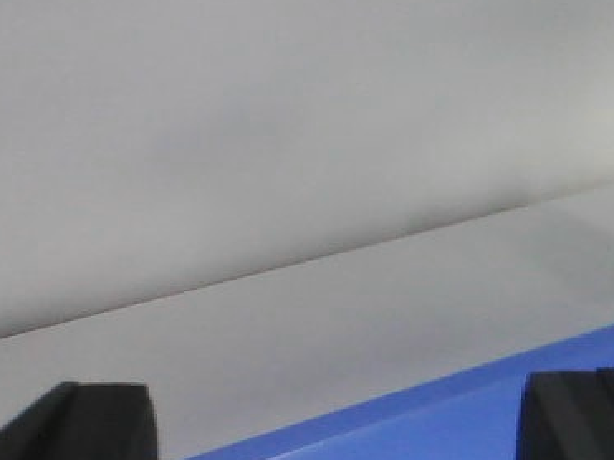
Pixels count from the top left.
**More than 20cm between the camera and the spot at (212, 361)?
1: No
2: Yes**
2

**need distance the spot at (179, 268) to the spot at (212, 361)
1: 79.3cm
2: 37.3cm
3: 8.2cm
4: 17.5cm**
3

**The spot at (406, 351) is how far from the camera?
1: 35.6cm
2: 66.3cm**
1

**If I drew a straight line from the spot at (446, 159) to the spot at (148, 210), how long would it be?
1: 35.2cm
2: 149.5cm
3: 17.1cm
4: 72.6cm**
3

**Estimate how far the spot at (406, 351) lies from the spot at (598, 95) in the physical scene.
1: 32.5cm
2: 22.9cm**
2

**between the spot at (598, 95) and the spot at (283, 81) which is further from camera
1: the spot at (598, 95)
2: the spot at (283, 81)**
1

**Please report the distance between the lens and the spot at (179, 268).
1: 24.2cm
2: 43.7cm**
2

